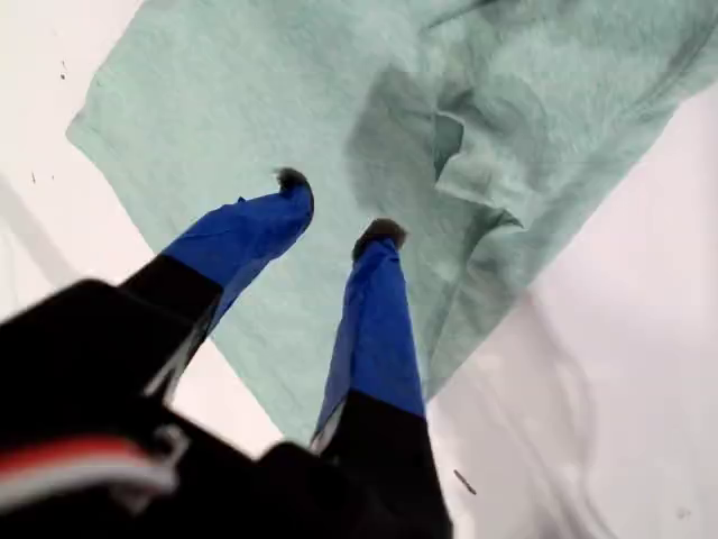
Is the surface at (543, 468) less than 13 centimeters out from the lens?
(1) Yes
(2) No
Answer: 2
How far away does the surface at (692, 472) sit from the point where this was shot?
(1) 7 centimeters
(2) 13 centimeters
(3) 4 centimeters
(4) 25 centimeters
Answer: 4
Estimate the distance from the camera to the surface at (518, 302).
(1) 49 centimeters
(2) 14 centimeters
(3) 26 centimeters
Answer: 3
how far away is the surface at (129, 74) from the camera in this shot
(1) 31 centimeters
(2) 55 centimeters
Answer: 1
Compare the depth of the surface at (40, 172) and the surface at (303, 302). Which is farther?
(1) the surface at (303, 302)
(2) the surface at (40, 172)
Answer: 2
